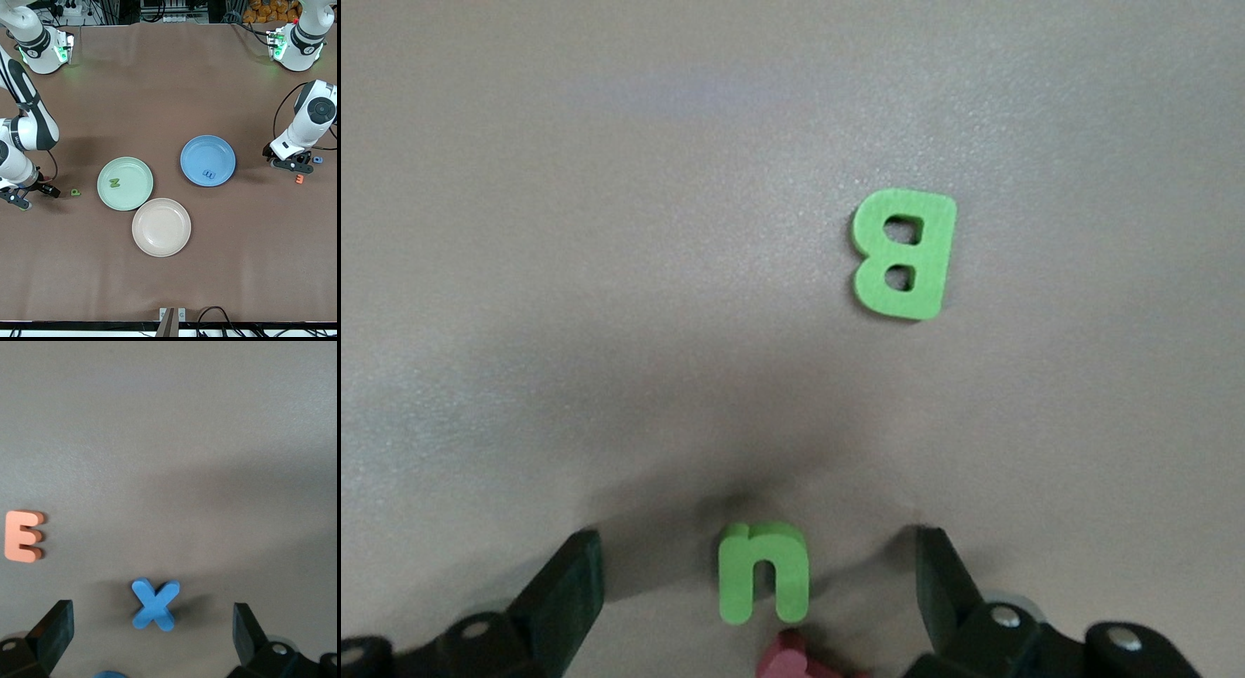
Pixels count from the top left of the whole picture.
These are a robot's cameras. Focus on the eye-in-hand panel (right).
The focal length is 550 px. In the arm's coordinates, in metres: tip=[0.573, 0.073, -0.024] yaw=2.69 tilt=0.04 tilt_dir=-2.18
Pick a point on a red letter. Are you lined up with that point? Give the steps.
Red letter: pixel (793, 657)
Spot straight below the gripper: (760, 540)
Offset right in the image ≈ 0.009 m
Offset up in the image ≈ -0.021 m
Image right, in the arm's axes = (cos(yaw), sin(yaw)) = (cos(2.69), sin(2.69)) = (-0.900, 0.436)
Image up, in the arm's axes = (-sin(yaw), cos(yaw)) = (-0.436, -0.900)
Move = offset right × image right + offset up × image up = 0.009 × (-0.900, 0.436) + (-0.021) × (-0.436, -0.900) = (0.001, 0.023) m
Goal = tip + move = (0.573, 0.073) + (0.001, 0.023) = (0.574, 0.096) m
Distance to move = √(0.001² + 0.023²) = 0.023 m
Lined up (within 0.02 m)? 0.023 ≥ 0.02, so no
